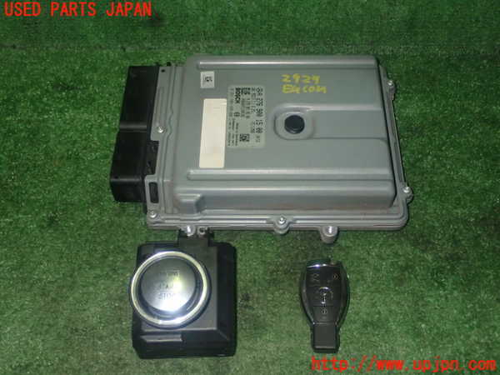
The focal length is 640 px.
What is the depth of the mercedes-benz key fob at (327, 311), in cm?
53.3
